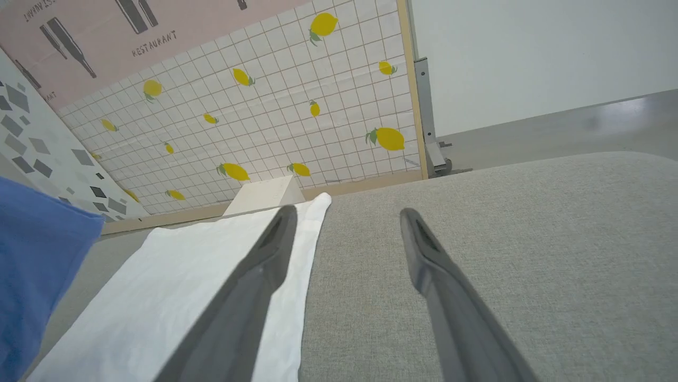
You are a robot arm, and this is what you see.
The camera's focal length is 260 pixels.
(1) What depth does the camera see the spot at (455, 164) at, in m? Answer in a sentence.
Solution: The spot at (455, 164) lies at roughly 0.974 m from the camera.
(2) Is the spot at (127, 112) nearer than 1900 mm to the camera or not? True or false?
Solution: true
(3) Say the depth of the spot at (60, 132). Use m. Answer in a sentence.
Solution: Measured from the camera, the spot at (60, 132) is 0.982 m away.
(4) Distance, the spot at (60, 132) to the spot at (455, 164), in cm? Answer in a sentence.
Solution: Going straight from the spot at (60, 132) to the spot at (455, 164) covers 154.0 cm.
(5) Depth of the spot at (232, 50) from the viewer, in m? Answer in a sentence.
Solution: From the viewpoint of this photo, the spot at (232, 50) is 0.731 m away.
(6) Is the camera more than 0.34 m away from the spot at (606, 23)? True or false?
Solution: true
